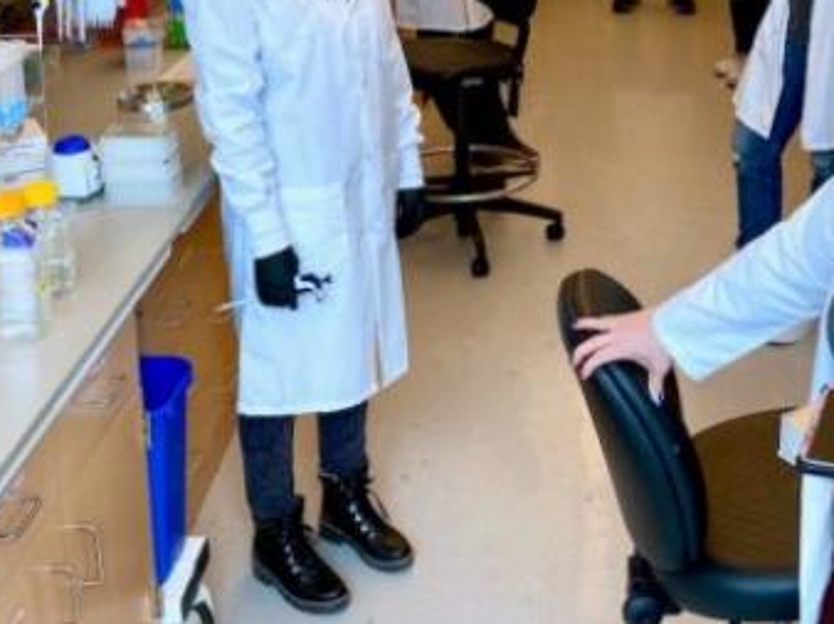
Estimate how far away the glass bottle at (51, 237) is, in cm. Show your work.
Edges: (35, 177), (67, 292)
Actual size ~ 19.5 cm
Size in pixels = sqrt((67 - 35)**2 + (292 - 177)**2) = 119 px
Focal length ~ 1580 px
Distance = focal length * actual size / size in pixels = 1580 * 19.5 / 119 = 258.9 cm
